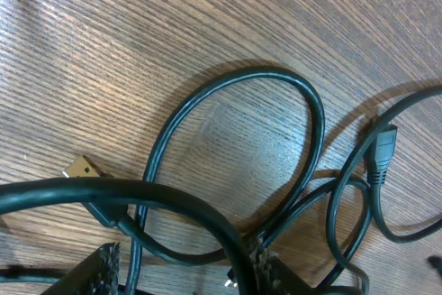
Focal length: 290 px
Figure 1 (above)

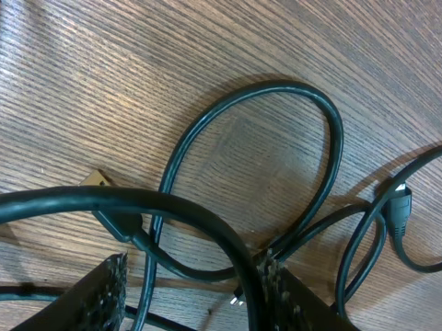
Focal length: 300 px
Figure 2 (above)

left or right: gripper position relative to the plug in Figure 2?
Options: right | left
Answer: left
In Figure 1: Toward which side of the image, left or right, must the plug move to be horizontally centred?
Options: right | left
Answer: left
